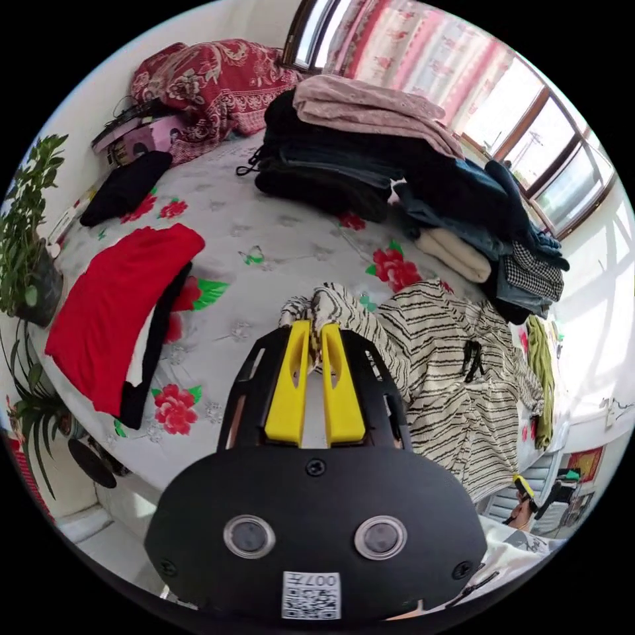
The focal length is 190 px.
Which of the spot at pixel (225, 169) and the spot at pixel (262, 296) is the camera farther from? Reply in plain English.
In this photo, of the spot at pixel (225, 169) and the spot at pixel (262, 296), the more distant one is the spot at pixel (225, 169).

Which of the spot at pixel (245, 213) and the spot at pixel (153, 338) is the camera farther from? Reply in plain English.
In this photo, of the spot at pixel (245, 213) and the spot at pixel (153, 338), the more distant one is the spot at pixel (245, 213).

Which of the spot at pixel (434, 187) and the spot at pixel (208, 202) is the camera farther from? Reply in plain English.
In this photo, of the spot at pixel (434, 187) and the spot at pixel (208, 202), the more distant one is the spot at pixel (208, 202).

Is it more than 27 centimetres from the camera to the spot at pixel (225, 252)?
Yep

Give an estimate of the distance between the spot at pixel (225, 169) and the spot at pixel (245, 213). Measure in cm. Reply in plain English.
The spot at pixel (245, 213) lies at a distance from the spot at pixel (225, 169) of about 31.3 centimetres.

